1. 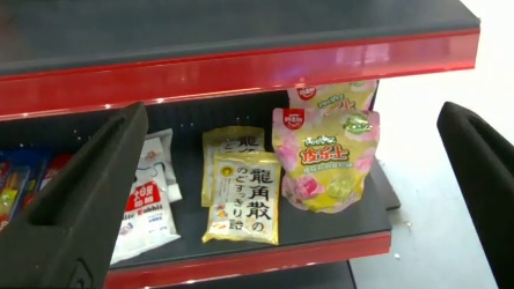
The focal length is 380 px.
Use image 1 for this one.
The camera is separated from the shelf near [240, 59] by 0.337 meters.
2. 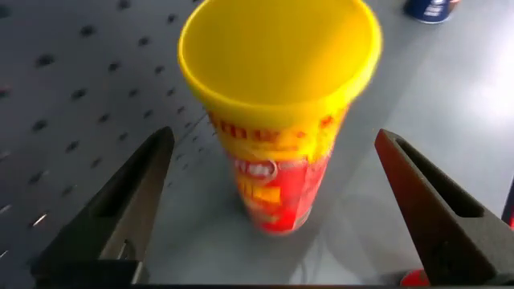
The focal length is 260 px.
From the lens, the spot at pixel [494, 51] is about 0.332 meters away.
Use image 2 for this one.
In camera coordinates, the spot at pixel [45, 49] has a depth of 0.130 meters.
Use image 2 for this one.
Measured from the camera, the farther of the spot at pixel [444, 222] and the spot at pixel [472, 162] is the spot at pixel [472, 162].
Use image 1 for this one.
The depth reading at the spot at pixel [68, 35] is 0.368 meters.
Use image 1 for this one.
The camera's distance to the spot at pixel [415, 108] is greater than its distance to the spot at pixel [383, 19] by 1.316 meters.
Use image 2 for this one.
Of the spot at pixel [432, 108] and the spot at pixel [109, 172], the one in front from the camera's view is the spot at pixel [109, 172].
